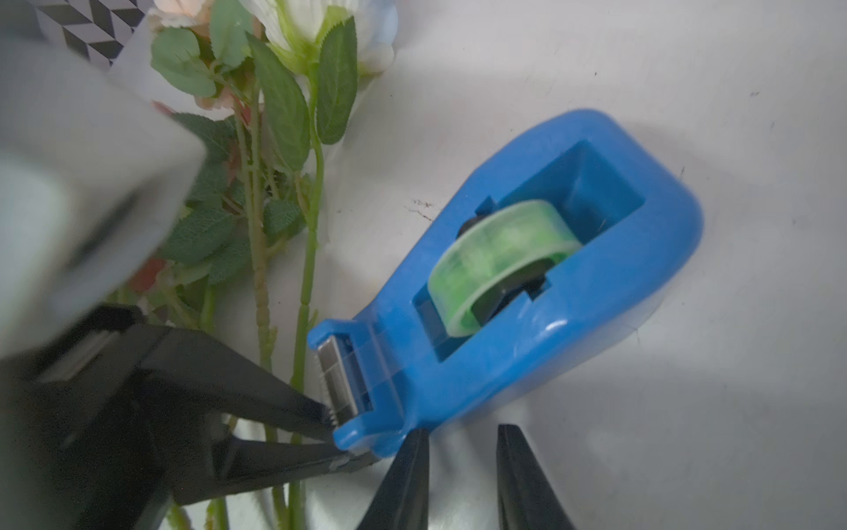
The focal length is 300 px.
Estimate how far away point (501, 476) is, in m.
0.08
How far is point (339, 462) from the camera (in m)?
0.12
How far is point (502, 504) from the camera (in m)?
0.08
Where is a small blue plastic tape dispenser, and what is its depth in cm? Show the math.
Location: (477, 321)
Opposite edges: (350, 450), (650, 156)
Apparent span = √((650 - 350)² + (450 - 156)²) = 420 px
Actual span ≈ 11.8 cm
Distance = focal length × actual span / apparent span = 300 × 11.8 / 420 = 8.4 cm
